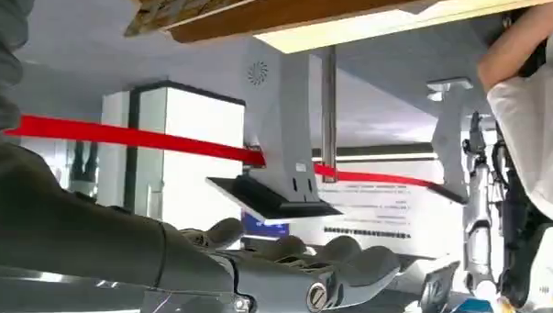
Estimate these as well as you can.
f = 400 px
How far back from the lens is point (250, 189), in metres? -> 1.352 metres
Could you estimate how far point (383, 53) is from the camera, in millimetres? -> 2625 millimetres
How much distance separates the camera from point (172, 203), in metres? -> 3.549 metres
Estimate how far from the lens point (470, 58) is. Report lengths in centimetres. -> 264.7 centimetres
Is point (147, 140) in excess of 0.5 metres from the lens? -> yes
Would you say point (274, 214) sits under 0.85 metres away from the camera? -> no
